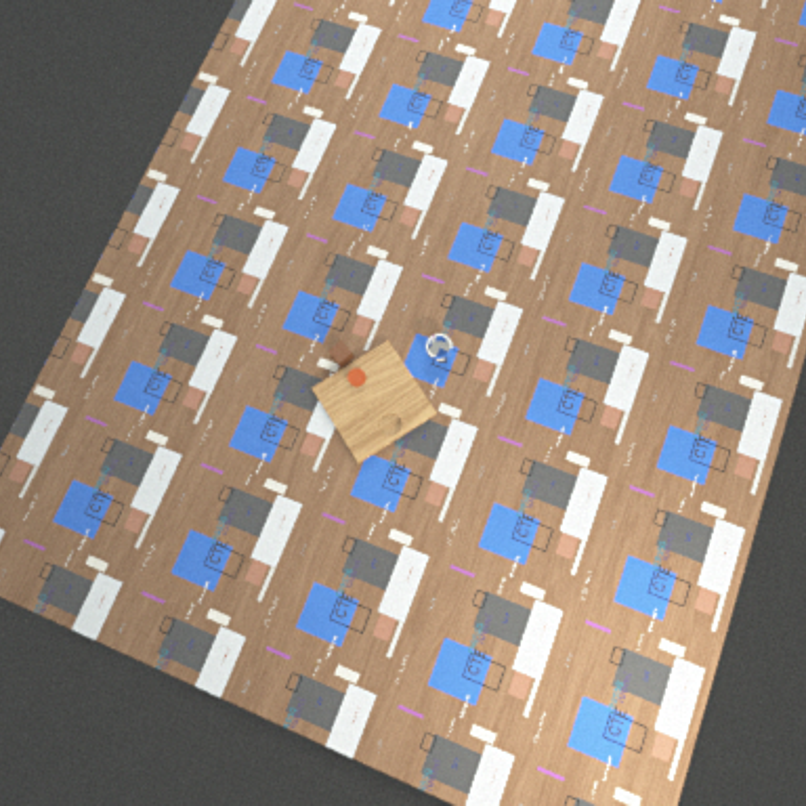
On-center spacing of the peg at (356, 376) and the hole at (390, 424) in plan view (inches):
4 inches
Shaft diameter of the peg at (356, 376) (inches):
1 inch
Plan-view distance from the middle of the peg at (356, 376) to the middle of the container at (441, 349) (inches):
5 inches
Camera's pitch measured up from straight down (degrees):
13°
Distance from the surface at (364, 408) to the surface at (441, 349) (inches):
6 inches
